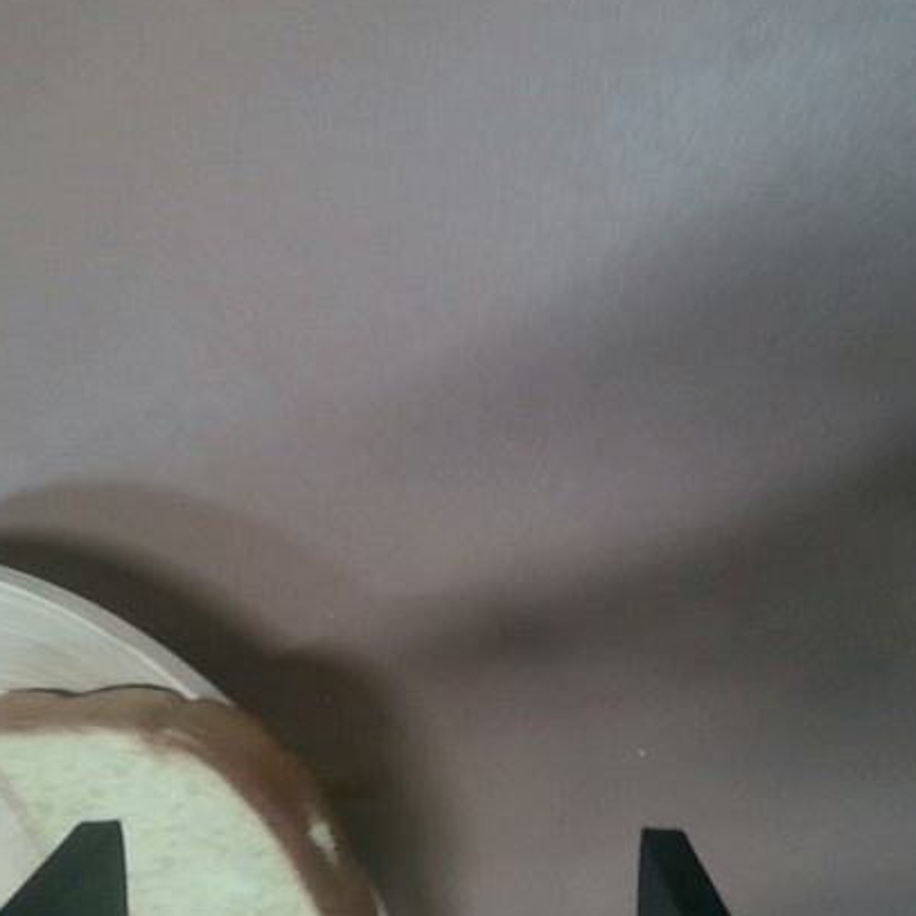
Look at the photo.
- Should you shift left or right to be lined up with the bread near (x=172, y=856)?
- Left.
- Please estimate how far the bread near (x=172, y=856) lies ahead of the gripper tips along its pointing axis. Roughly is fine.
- 9 centimetres.
